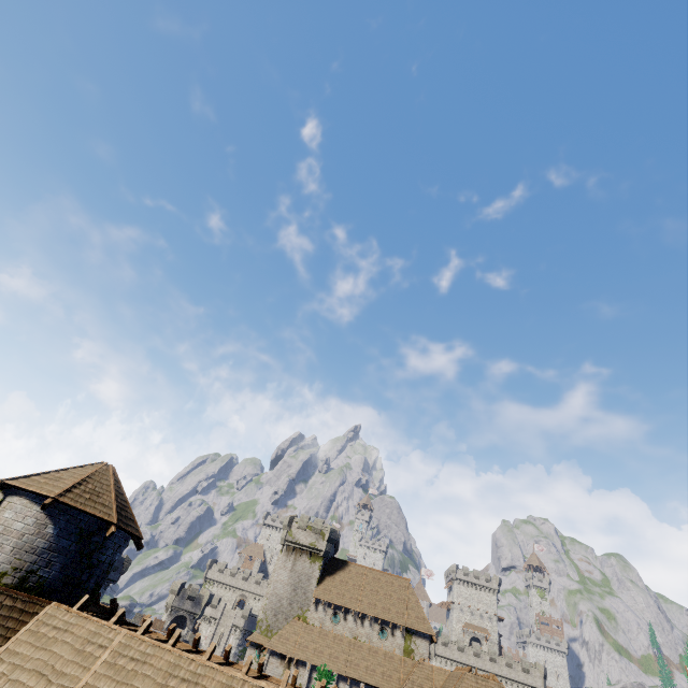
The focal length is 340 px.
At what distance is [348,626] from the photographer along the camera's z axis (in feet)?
139

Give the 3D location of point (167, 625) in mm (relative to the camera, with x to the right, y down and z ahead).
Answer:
(-28916, 45967, 56250)

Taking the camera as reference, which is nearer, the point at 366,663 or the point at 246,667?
the point at 246,667

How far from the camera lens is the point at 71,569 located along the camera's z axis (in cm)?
1296

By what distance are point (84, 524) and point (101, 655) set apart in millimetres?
4700

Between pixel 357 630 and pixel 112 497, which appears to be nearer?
pixel 112 497

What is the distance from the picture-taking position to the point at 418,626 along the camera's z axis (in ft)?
138

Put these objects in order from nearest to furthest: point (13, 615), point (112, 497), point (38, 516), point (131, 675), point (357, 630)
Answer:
point (131, 675) < point (13, 615) < point (38, 516) < point (112, 497) < point (357, 630)

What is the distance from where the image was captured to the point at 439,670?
36.0 metres

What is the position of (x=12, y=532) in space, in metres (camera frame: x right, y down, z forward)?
(-12.04, 6.85, 12.48)

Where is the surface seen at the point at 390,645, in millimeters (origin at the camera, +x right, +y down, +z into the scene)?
(5603, 36131, 41219)

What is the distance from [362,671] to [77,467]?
131 feet

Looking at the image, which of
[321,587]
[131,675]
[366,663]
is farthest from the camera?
[321,587]

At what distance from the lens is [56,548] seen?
12781mm

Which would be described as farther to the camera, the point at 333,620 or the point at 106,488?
the point at 333,620

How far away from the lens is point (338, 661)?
126 ft

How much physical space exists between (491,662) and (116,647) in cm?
8421

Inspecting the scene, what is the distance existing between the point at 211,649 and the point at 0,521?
9.12 m

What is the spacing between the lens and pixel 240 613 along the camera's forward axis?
226ft

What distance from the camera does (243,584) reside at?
248 ft

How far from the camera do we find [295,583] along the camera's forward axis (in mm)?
45875

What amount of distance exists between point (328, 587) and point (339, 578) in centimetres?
198

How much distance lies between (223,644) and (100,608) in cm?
6829
